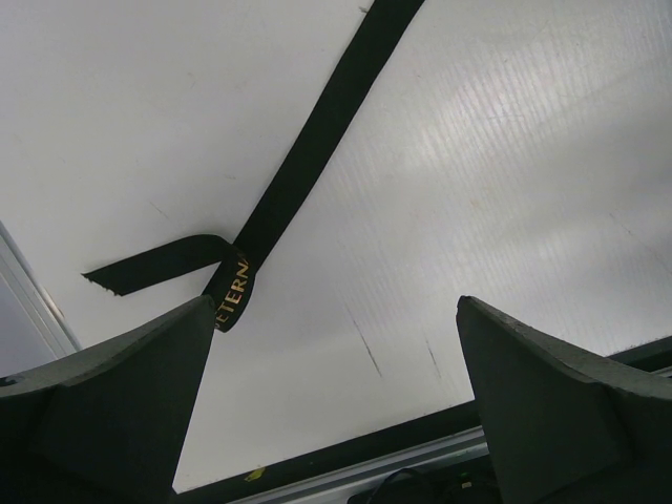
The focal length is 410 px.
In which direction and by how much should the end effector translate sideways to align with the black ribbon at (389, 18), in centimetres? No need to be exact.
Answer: 3 right
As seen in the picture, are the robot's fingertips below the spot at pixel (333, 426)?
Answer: no
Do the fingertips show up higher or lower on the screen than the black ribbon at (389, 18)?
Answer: lower
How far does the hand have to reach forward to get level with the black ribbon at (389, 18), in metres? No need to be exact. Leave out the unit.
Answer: 0.18
